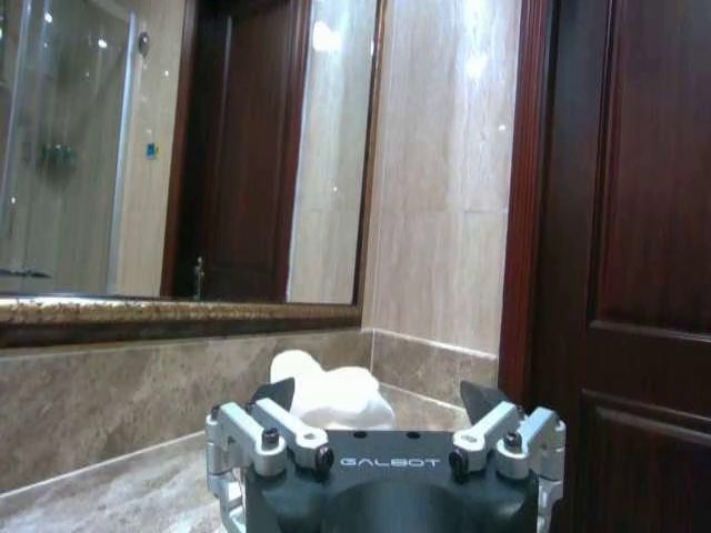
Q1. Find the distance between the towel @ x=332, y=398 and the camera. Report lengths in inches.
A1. Somewhere near 21.7 inches.

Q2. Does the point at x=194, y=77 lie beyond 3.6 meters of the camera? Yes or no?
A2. no

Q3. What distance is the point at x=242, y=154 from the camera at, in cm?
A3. That's 156.7 centimeters.

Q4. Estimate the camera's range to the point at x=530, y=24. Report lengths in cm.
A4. Somewhere near 91.9 centimeters.

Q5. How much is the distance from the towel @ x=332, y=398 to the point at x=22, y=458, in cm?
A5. Best guess: 37.5 centimeters.

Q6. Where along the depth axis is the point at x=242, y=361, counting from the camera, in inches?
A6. 26.7 inches from the camera.

